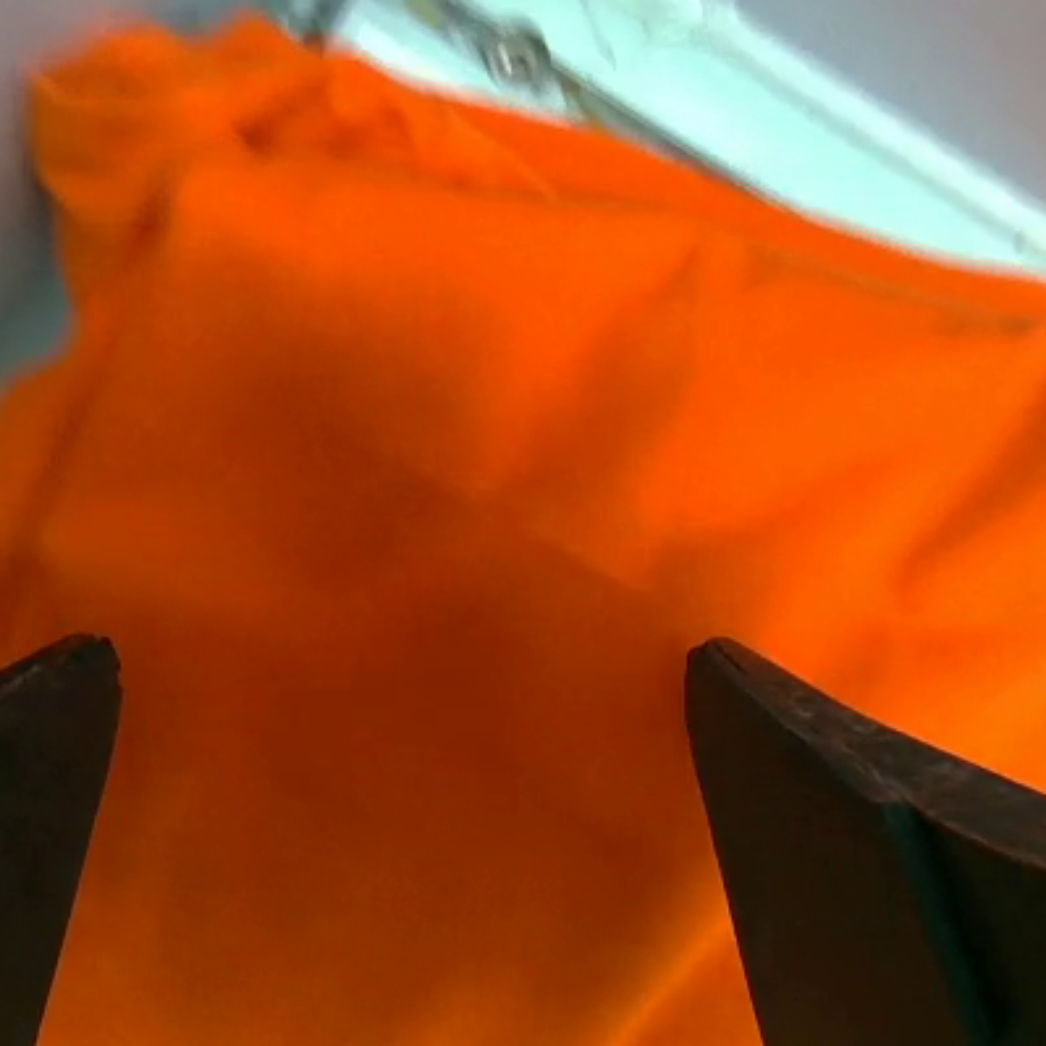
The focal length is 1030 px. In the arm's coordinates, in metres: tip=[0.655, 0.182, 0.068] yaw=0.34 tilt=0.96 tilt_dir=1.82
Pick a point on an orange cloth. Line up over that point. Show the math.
Orange cloth: at (444, 410)
Spot straight below the gripper: (400, 647)
Gap right in the picture ≈ 0.006 m
Gap up in the picture ≈ 0.035 m
Picture right, in the arm's axes = (cos(yaw), sin(yaw)) = (cos(0.34), sin(0.34)) = (0.943, 0.333)
Picture up, in the arm's axes = (-sin(yaw), cos(yaw)) = (-0.333, 0.943)
Move = gap right · picture right + gap up · picture up = 0.006 · (0.943, 0.333) + 0.035 · (-0.333, 0.943) = (-0.006, 0.035) m
Goal = tip + move = (0.655, 0.182) + (-0.006, 0.035) = (0.649, 0.217) m
Distance to move = √((-0.006)² + 0.035²) = 0.036 m
Lined up before moving (within 0.02 m)? 0.036 ≥ 0.02, so no
